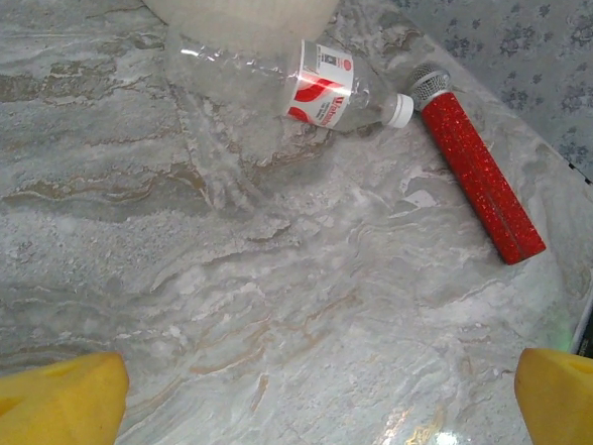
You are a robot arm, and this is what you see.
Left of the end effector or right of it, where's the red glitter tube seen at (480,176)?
right
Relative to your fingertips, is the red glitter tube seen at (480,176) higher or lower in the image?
higher
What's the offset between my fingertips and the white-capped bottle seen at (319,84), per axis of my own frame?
right 0.000 meters; up 0.035 meters; forward 0.286 meters
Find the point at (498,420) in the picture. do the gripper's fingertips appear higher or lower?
higher
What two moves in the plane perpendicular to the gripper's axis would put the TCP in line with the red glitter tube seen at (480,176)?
right 0.161 meters; down 0.053 meters
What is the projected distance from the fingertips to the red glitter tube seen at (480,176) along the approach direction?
0.307 meters
